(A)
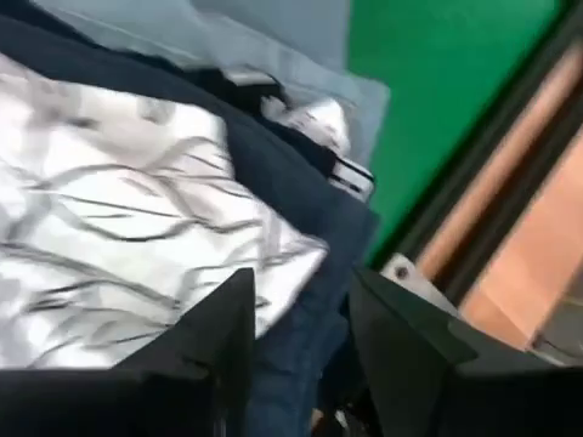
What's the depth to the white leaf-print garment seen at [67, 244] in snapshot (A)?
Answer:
12.7 centimeters
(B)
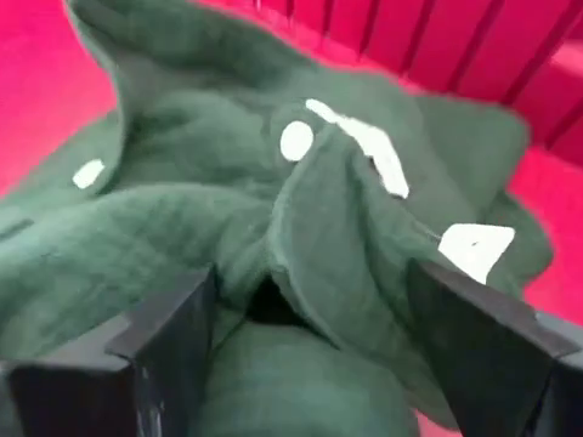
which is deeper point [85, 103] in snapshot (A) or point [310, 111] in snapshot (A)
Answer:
Point [310, 111] in snapshot (A)
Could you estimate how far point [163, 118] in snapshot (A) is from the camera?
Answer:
15.1 centimeters
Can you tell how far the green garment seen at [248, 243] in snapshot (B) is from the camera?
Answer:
11.2 centimeters
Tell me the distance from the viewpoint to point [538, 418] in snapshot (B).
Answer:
6.3 centimeters
